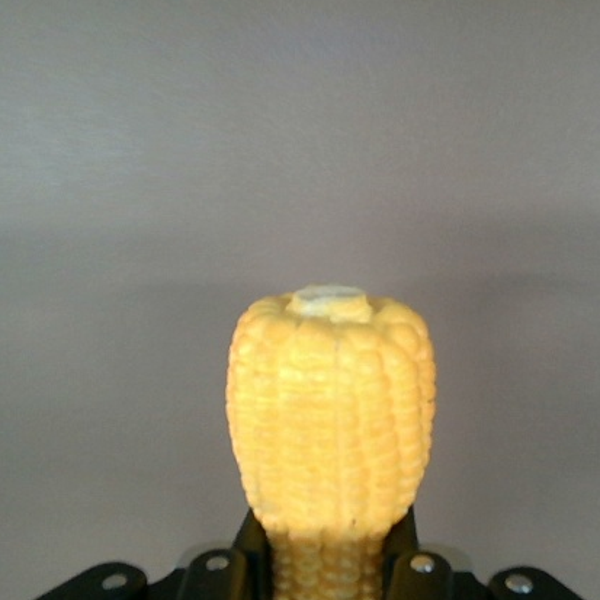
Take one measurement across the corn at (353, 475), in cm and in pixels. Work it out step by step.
True size ≈ 4.0 cm
Edge pixels: (241, 475), (422, 475)
Size in the image = 422 - 241 = 181 px
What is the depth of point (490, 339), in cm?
24.2
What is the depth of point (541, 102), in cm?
22.0
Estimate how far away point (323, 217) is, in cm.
23.3
